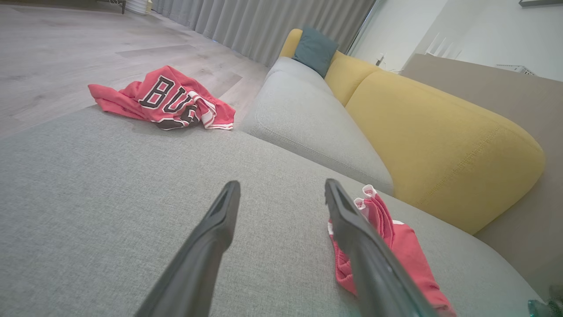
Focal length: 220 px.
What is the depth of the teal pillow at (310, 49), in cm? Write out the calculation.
Actual size ≈ 43.9 cm
Edge pixels: (298, 44), (332, 59)
Size in pixels = sqrt((332 - 298)^2 + (59 - 44)^2) = 37 px
Distance = focal length * actual size / size in pixels = 220 * 43.9 / 37 = 261.0 cm
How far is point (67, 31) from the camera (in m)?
1.33
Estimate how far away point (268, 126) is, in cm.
64.0
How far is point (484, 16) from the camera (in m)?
1.44
